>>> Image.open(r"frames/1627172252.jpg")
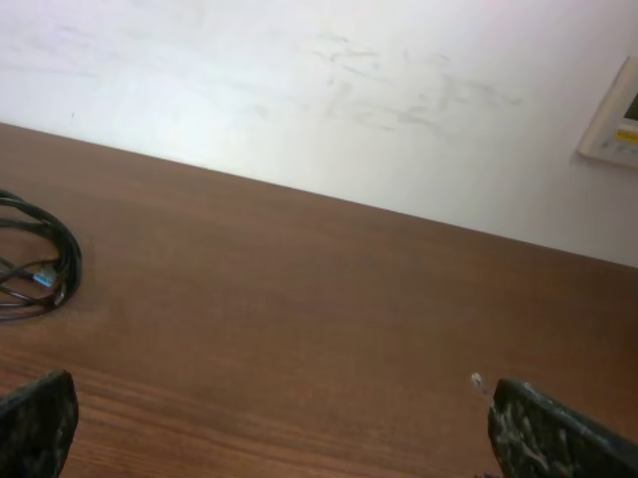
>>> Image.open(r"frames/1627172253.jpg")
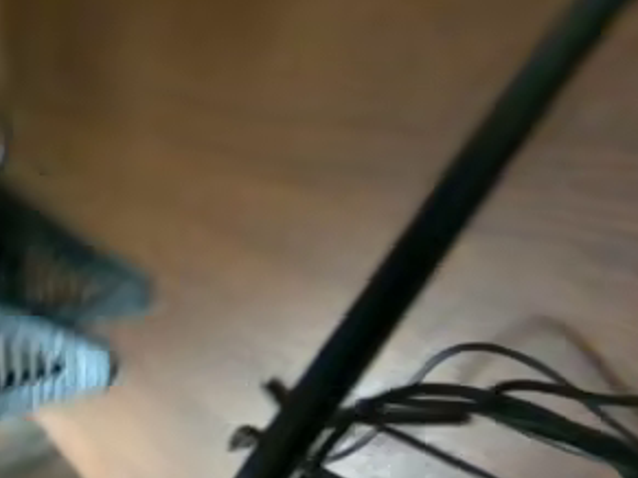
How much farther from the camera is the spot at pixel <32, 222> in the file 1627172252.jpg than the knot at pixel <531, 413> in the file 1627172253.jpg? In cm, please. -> 9.4
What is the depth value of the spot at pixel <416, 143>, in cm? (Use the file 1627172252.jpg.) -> 59.8
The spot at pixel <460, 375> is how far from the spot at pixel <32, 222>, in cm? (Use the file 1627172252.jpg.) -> 42.2
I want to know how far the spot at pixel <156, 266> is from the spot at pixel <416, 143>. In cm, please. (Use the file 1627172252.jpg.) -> 38.3
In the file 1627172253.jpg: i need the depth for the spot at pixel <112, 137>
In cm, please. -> 57.8
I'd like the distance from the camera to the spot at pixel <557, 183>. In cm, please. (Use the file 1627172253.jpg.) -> 29.2
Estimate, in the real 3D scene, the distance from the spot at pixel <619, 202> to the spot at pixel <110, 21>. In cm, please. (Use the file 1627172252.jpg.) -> 73.0
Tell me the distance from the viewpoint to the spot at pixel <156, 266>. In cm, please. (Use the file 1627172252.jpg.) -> 39.4
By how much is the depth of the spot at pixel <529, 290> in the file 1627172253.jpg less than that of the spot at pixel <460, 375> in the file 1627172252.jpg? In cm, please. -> 6.4
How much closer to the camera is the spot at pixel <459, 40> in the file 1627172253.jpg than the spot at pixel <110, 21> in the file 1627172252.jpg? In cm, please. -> 21.1
